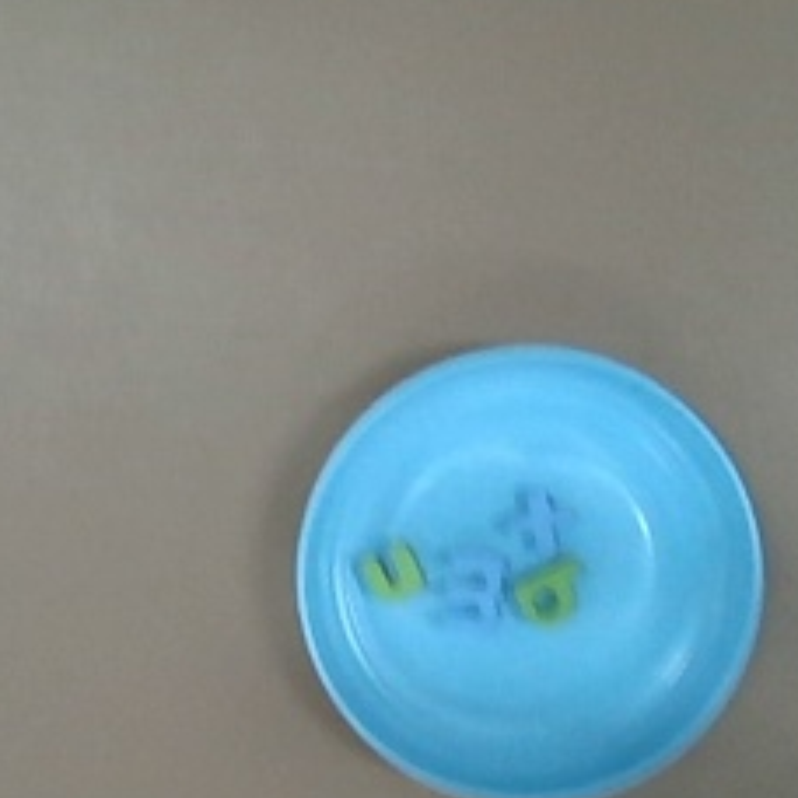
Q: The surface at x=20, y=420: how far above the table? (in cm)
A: 0.0cm
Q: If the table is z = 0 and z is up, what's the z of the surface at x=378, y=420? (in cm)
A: 2.2cm
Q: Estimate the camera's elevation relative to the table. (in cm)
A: 61.6cm
